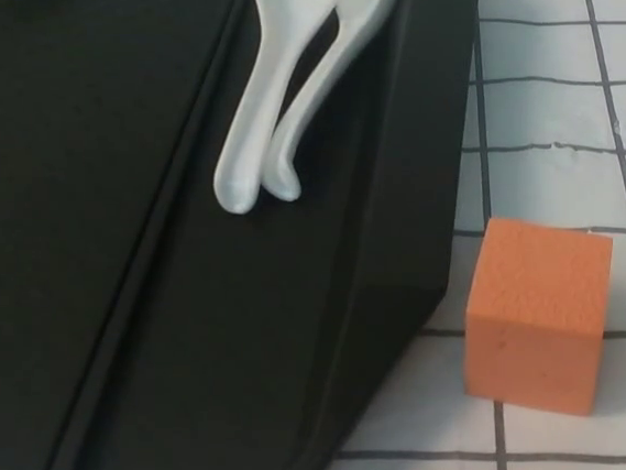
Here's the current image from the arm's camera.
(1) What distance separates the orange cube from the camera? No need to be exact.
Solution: about 9 inches
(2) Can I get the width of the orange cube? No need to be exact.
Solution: about 1 inch
